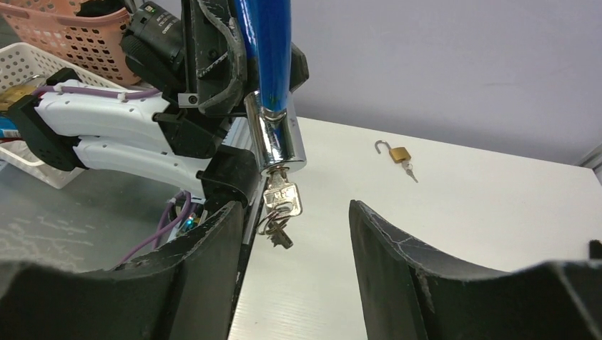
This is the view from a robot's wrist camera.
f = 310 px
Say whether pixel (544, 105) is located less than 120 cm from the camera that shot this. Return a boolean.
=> true
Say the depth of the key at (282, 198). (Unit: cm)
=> 14.7 cm
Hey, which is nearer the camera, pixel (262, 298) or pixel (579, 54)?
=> pixel (262, 298)
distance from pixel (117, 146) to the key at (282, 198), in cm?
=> 37.1 cm
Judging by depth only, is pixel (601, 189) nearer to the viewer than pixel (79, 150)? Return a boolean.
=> false
